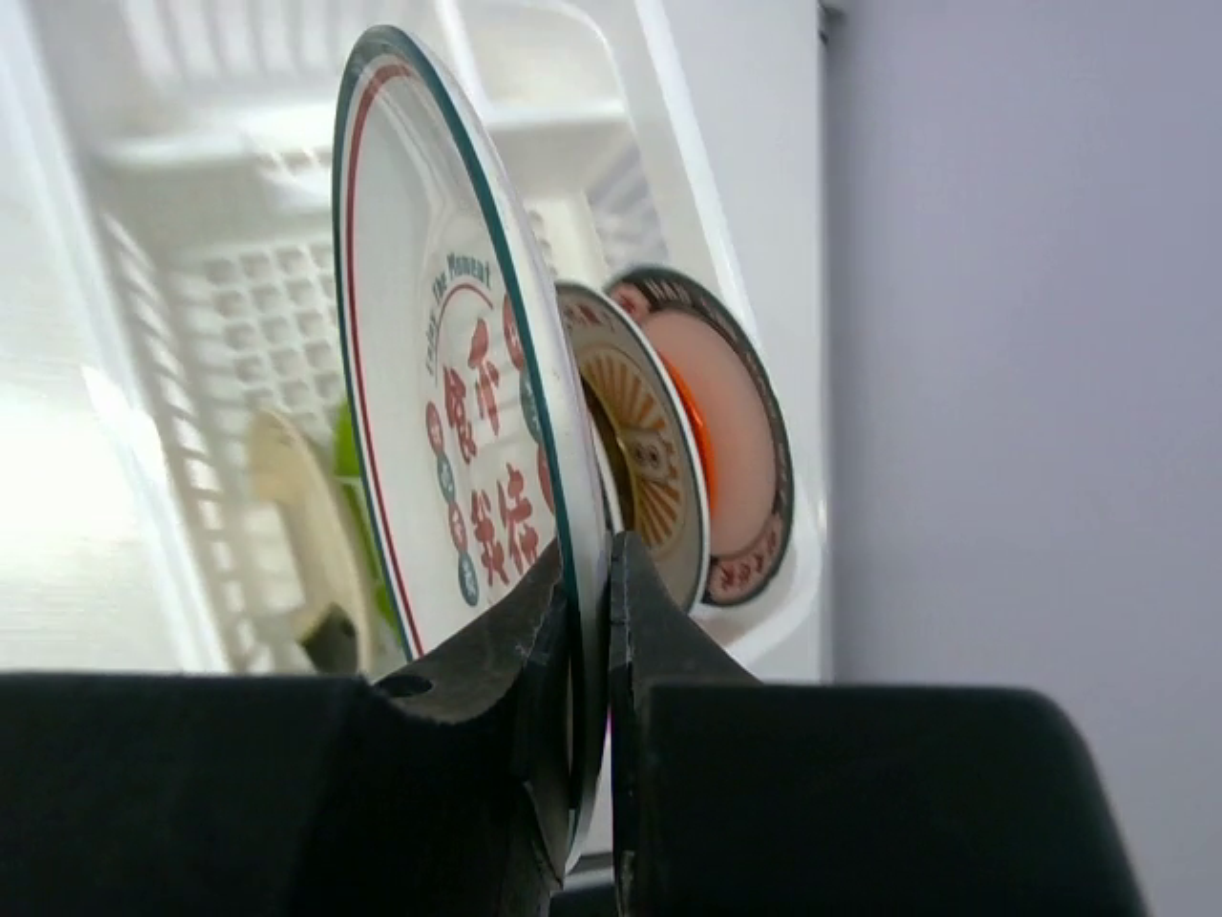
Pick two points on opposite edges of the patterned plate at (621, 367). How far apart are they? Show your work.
Actual size ~ 15.4 cm
Edge pixels: (602, 294), (698, 598)
Apparent size = sqrt((698 - 602)**2 + (598 - 294)**2) = 319 px
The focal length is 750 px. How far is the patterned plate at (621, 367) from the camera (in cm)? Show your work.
Depth = focal length * actual size / apparent size = 750 * 15.4 / 319 = 36.2 cm
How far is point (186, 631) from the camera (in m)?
0.302
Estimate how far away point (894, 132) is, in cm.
63.0
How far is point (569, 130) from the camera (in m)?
0.445
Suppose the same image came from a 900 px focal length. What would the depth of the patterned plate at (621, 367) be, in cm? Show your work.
Depth = focal length * actual size / apparent size = 900 * 15.4 / 319 = 43.4 cm
